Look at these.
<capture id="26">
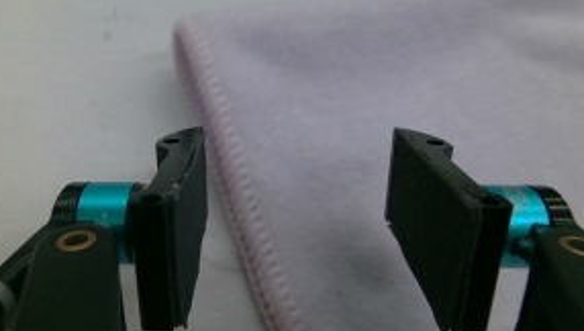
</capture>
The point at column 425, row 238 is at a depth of 9 cm.
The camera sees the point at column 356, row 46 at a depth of 16 cm.
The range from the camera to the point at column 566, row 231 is 7 cm.
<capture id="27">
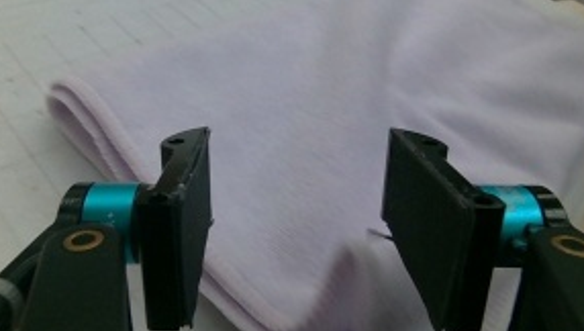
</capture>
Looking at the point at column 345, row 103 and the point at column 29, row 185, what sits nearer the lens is the point at column 29, row 185.
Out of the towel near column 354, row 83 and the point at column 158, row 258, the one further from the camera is the towel near column 354, row 83.
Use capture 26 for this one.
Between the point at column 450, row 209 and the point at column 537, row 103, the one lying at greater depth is the point at column 537, row 103.
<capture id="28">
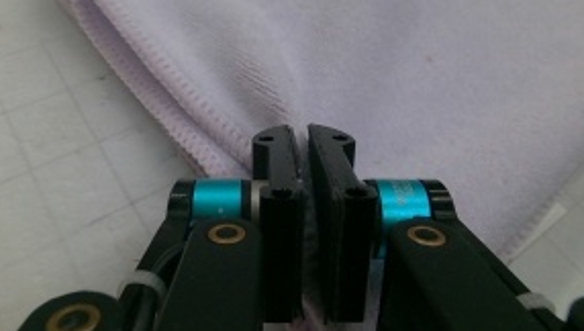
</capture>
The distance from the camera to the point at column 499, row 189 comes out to 13 cm.
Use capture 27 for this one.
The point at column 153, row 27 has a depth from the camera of 24 cm.
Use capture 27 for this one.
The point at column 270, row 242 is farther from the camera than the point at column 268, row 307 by 3 cm.
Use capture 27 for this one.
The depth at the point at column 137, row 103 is 18 cm.
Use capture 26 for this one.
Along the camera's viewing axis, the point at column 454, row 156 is 14 cm out.
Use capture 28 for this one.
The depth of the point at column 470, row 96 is 16 cm.
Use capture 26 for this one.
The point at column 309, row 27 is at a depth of 15 cm.
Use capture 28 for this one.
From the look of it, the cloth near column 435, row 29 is 18 cm from the camera.
